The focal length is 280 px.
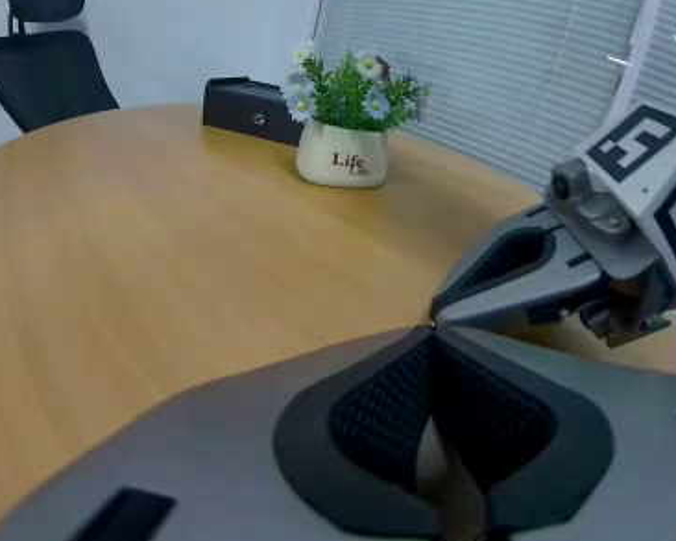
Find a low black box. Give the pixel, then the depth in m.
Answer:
(246,111), 0.440 m

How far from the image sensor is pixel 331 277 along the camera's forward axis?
0.23 meters

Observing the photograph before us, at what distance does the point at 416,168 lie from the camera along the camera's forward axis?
468 mm

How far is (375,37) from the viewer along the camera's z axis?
725 mm

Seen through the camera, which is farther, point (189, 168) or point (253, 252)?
point (189, 168)

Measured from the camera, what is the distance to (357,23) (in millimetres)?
753

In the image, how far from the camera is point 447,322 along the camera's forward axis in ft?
0.55

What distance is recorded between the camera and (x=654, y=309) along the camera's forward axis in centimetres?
9.8

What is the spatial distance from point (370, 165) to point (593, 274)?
295 millimetres

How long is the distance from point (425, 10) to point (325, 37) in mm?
475

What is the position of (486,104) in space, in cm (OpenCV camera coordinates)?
(37.0, -42.8, 56.2)

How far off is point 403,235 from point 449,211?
0.10 m

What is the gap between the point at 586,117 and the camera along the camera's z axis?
39.3 centimetres

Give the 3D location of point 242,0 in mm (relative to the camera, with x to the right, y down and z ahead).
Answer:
(-453, -958, 780)

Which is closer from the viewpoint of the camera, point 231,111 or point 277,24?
point 231,111

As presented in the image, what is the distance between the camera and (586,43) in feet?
1.02

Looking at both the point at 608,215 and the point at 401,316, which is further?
the point at 401,316

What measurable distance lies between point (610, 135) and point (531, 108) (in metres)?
0.57
